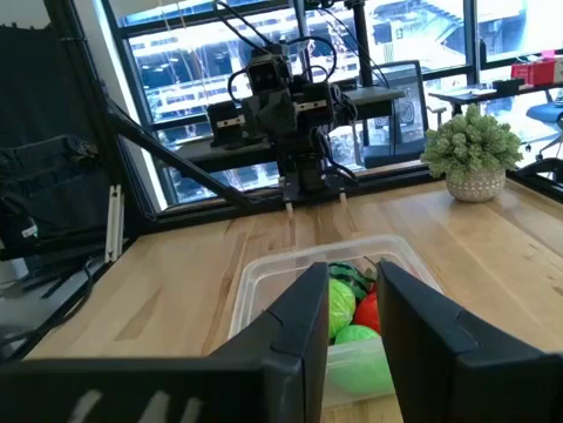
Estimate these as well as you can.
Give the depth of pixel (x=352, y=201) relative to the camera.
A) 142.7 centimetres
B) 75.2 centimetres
B
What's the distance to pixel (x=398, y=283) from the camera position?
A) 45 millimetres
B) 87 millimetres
B
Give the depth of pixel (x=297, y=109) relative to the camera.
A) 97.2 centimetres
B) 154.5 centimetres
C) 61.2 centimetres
C
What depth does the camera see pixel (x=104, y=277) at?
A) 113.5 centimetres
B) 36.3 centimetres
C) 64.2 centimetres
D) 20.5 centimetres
C
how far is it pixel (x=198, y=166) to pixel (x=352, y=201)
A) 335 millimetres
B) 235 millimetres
A
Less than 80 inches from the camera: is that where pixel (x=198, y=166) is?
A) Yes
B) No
A
